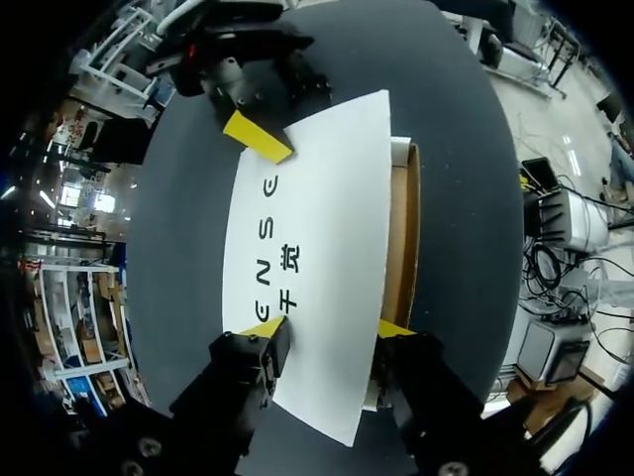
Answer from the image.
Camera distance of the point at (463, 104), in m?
0.147 metres.
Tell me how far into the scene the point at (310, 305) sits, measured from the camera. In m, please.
0.108 metres.
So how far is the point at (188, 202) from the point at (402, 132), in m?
0.291 metres.
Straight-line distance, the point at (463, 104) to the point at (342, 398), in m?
0.277 metres.
